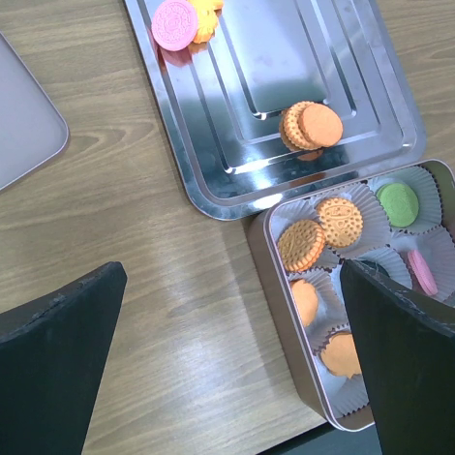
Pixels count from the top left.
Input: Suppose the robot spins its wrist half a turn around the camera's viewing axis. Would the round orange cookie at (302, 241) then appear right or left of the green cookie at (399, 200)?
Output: right
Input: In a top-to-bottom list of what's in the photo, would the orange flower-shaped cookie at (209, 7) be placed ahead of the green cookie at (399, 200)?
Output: yes
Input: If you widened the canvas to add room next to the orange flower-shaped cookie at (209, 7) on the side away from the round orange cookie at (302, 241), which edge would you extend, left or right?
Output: left
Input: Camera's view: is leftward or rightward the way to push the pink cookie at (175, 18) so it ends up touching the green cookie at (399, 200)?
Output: rightward
